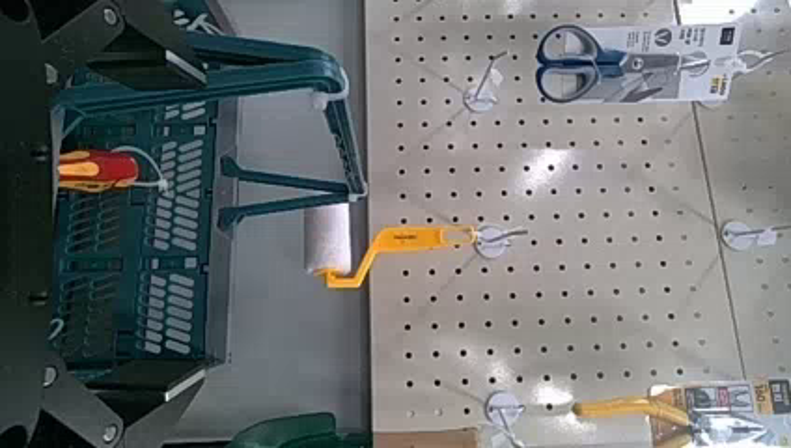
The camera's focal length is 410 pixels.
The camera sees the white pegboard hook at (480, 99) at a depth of 19.1 in.
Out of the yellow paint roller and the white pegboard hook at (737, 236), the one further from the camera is the white pegboard hook.
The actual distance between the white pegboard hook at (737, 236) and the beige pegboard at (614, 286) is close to 6.2 in.
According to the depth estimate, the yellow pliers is 13.2 in from the camera.
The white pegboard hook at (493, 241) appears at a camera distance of 17.7 in.
